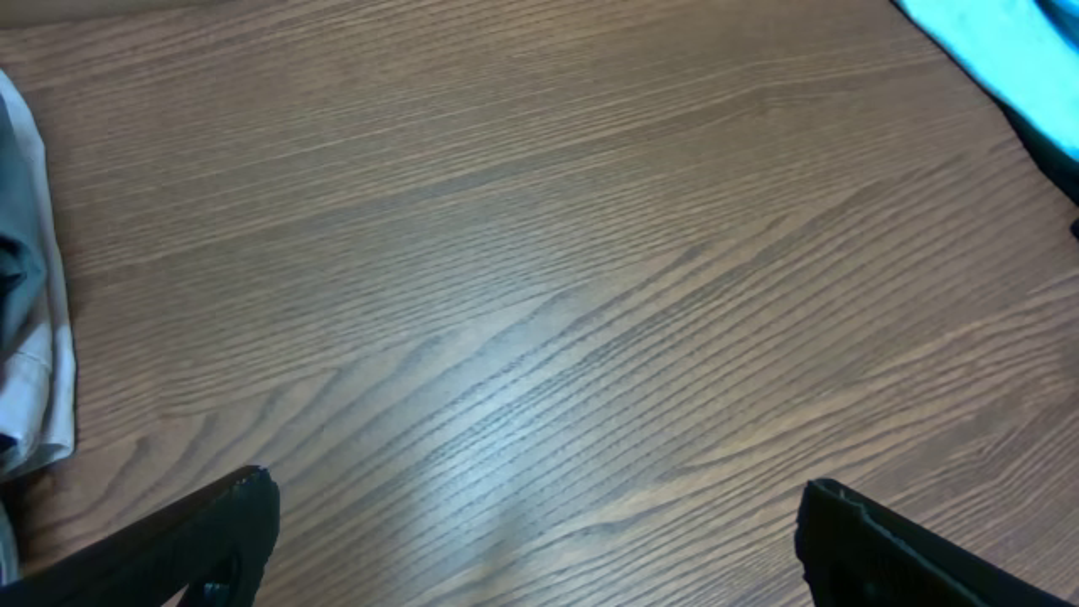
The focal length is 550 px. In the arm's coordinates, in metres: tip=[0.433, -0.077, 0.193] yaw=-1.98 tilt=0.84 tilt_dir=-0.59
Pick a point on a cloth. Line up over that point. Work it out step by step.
Cloth: pixel (39, 363)
Going straight down, the gripper lands at: (459, 506)
Gap right in the image ≈ -0.186 m
Gap up in the image ≈ 0.054 m
Image right, in the arm's axes = (cos(yaw), sin(yaw)) = (cos(-1.98), sin(-1.98)) = (-0.398, -0.917)
Image up, in the arm's axes = (-sin(yaw), cos(yaw)) = (0.917, -0.398)
Move = gap right × image right + gap up × image up = -0.186 × (-0.398, -0.917) + 0.054 × (0.917, -0.398) = (0.124, 0.149) m
New position = tip + move = (0.433, -0.077) + (0.124, 0.149) = (0.557, 0.072) m
Distance to move = √(0.124² + 0.149²) = 0.194 m
Lined up to begin with (within 0.02 m)? 0.194 ≥ 0.02, so no
